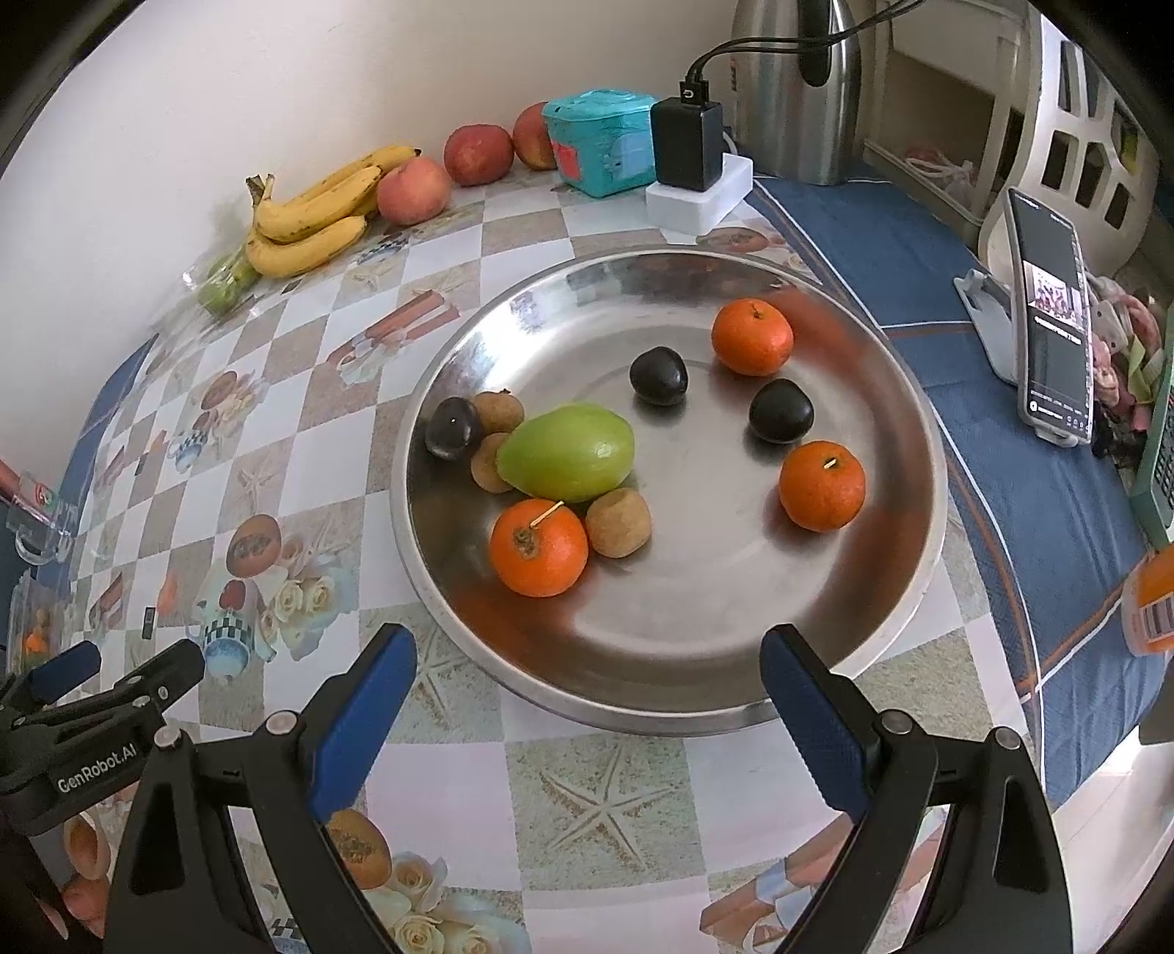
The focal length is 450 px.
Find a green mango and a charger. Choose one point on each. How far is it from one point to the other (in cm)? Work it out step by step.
Green mango: at (577, 452), depth ≈ 16.5 cm
Charger: at (687, 124), depth ≈ 20.5 cm
Difference across the image ≈ 23.3 cm
Depth difference = 20.5 - 16.5 = 4.0 cm
Straight-line distance = √(difference across the image² + depth difference²) = √(23.3² + 4.0²) = 23.6 cm
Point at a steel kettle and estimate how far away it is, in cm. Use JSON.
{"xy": [789, 144], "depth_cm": 28.3}
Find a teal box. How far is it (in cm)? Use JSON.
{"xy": [601, 130], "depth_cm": 25.5}
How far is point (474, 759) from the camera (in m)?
0.15
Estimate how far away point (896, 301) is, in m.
0.22
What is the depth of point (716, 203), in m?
0.26
